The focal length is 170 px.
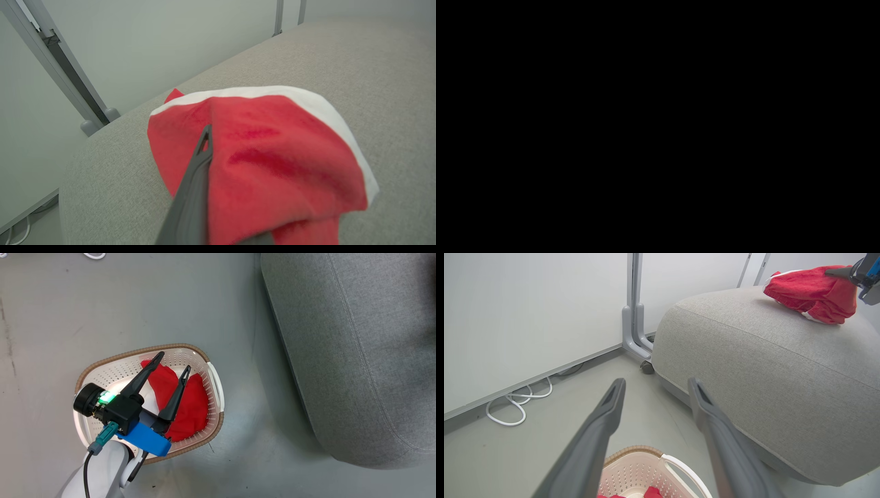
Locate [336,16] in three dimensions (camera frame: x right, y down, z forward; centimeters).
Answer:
(52.5, -46.0, 69.7)

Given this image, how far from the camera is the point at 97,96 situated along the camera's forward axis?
0.53m

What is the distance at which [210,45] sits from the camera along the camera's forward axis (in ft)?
2.44

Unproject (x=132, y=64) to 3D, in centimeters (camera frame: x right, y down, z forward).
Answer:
(-28.3, -19.4, 55.9)

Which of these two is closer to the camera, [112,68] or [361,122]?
[361,122]

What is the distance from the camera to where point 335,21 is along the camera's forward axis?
1.880ft

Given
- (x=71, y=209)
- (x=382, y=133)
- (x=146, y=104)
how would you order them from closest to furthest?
(x=382, y=133) → (x=71, y=209) → (x=146, y=104)

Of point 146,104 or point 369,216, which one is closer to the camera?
point 369,216

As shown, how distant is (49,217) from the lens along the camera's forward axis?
556 mm

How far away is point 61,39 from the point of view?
1.342ft

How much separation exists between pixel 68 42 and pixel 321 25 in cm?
76.3

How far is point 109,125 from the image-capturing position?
0.33 m

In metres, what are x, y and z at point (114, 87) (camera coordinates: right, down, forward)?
(-0.340, -0.114, 0.551)

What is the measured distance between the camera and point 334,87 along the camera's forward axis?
0.26m

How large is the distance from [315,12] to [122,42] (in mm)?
948

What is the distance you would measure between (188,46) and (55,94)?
46.0 centimetres

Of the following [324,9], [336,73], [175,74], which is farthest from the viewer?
[324,9]

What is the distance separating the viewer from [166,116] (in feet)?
0.49

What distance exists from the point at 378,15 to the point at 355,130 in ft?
2.62

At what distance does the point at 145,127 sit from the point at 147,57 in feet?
1.33

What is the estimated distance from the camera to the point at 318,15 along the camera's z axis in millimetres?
848

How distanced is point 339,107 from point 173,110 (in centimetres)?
22.0

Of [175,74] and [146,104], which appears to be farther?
[175,74]
